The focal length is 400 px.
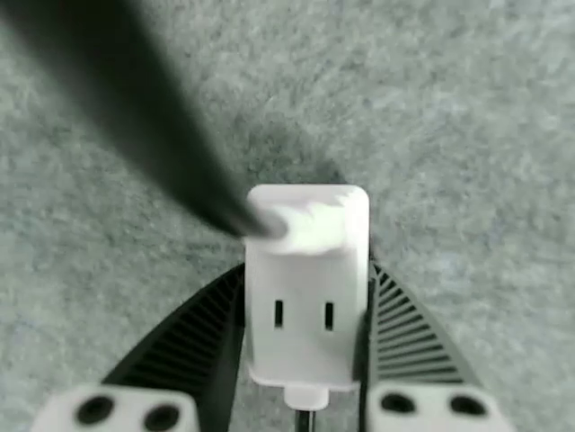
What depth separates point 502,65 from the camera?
0.097 m

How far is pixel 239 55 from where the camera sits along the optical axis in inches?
4.46

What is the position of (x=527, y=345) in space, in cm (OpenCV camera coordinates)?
(6.3, 3.4, 10.6)

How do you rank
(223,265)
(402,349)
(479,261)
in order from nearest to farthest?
(402,349), (479,261), (223,265)

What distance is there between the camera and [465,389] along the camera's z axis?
74 millimetres

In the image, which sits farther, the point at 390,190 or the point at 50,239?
the point at 50,239

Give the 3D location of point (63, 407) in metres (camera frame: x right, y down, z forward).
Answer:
(-0.039, 0.033, 0.071)

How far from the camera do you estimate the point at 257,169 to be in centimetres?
12.1

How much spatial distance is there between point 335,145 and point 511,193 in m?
0.046

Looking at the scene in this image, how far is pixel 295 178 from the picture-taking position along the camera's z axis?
0.118m

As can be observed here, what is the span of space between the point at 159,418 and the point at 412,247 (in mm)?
73

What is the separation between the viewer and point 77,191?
0.137 m

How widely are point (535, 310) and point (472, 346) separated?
1.8 cm

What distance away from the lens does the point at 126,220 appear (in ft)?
0.437

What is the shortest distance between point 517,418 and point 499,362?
1.7cm

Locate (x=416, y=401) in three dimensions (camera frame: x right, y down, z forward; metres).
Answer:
(0.023, 0.032, 0.071)

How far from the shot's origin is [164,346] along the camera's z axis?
89 mm

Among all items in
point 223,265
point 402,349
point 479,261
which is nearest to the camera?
point 402,349

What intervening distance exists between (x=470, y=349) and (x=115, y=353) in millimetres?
118

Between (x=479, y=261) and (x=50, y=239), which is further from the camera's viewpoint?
(x=50, y=239)

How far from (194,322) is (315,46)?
3.03 inches

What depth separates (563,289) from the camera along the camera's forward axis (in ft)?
0.335

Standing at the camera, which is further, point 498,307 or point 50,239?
point 50,239
